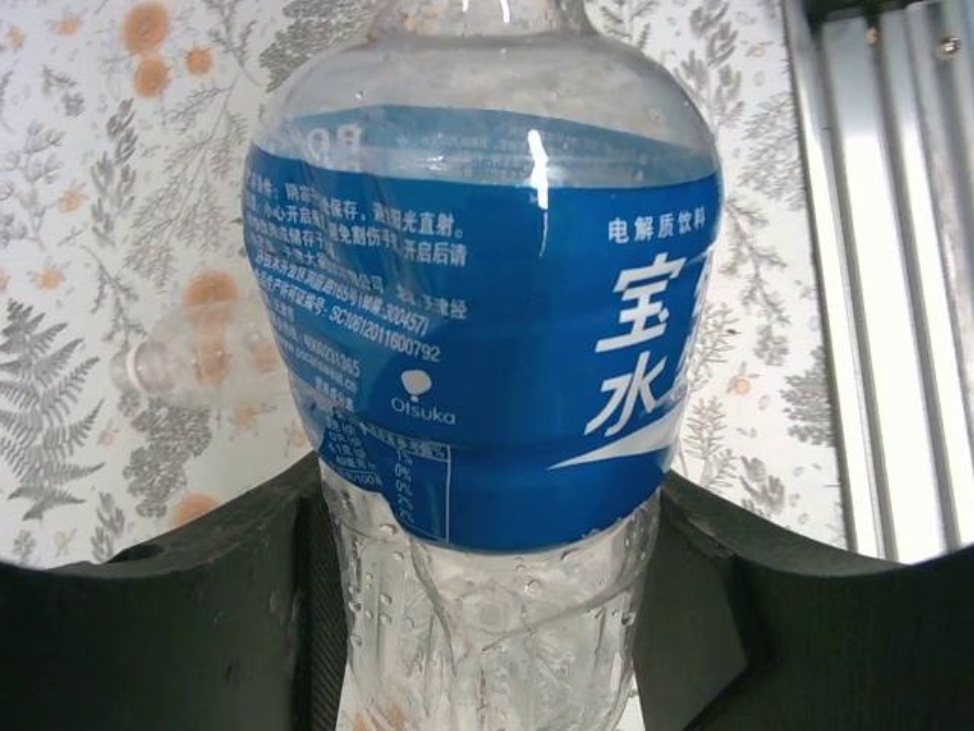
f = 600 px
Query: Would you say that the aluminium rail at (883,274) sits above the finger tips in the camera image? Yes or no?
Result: Yes
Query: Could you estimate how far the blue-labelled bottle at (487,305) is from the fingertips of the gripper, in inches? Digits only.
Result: 3.7
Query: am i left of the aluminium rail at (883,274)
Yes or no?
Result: Yes
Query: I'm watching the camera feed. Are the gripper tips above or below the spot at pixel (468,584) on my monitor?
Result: Above
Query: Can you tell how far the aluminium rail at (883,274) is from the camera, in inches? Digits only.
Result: 12.6
